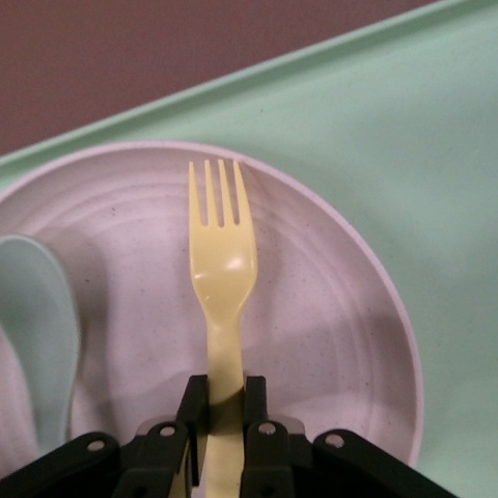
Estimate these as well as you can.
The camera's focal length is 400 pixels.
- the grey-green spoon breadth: 29 millimetres
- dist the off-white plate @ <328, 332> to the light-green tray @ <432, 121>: 96 millimetres
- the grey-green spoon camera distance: 167 millimetres
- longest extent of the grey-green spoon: 78 millimetres
